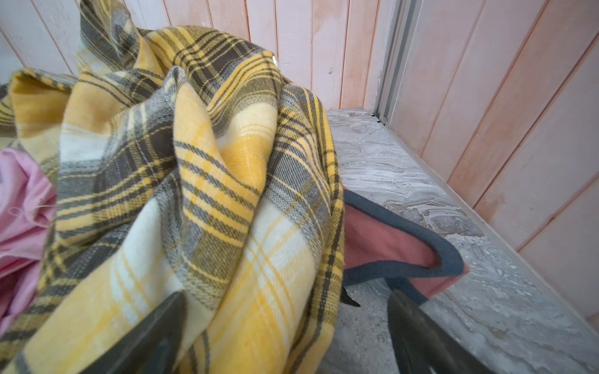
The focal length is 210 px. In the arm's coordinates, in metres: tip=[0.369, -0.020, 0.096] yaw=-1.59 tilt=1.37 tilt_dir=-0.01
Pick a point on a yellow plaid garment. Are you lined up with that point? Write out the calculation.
Yellow plaid garment: pixel (182, 148)
Where the gripper would land, going straight down: (282, 301)
Error right in the picture ≈ -0.045 m
Error up in the picture ≈ 0.048 m
Picture right, in the arm's axes = (cos(yaw), sin(yaw)) = (cos(-1.59), sin(-1.59)) = (-0.019, -1.000)
Picture up, in the arm's axes = (-sin(yaw), cos(yaw)) = (1.000, -0.019)
Move = error right × picture right + error up × picture up = -0.045 × (-0.019, -1.000) + 0.048 × (1.000, -0.019) = (0.049, 0.044) m
Target = tip + move = (0.369, -0.020) + (0.049, 0.044) = (0.418, 0.024) m
Distance to move = √(0.049² + 0.044²) = 0.066 m
Lined up (within 0.02 m)? 0.066 ≥ 0.02, so no
